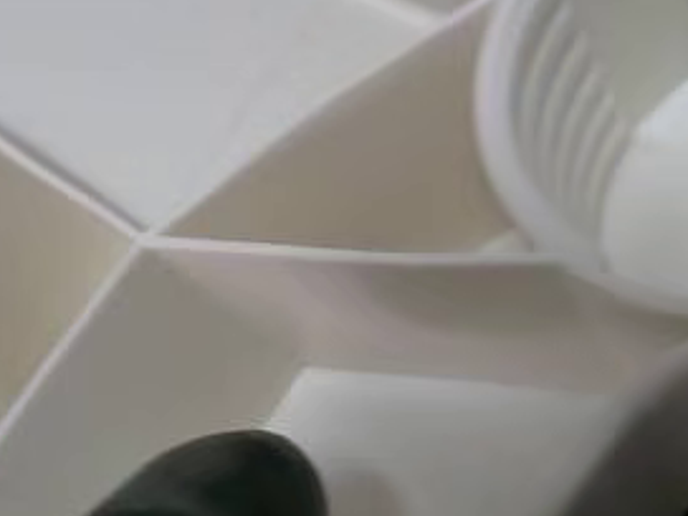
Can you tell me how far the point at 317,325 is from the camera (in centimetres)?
12.1

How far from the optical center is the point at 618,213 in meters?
0.120

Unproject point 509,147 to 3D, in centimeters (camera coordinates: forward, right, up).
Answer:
(9.4, 1.5, 1.0)

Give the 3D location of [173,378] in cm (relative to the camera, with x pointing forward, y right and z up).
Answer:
(12.5, -2.1, -1.5)

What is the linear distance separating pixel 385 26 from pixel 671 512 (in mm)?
82

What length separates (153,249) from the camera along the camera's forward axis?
4.71 inches

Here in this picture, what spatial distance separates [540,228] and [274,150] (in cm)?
4.5

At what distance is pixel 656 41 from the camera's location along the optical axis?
0.119 metres

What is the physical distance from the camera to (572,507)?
7.9 cm

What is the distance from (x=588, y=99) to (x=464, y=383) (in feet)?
0.117

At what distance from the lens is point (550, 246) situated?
0.285ft

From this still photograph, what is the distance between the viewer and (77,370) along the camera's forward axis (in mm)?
119

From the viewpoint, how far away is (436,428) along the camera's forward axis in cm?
11.9

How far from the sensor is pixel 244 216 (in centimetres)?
12.4

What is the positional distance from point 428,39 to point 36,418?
6.1 centimetres

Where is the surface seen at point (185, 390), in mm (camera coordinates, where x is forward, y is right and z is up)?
(126, -19, -17)
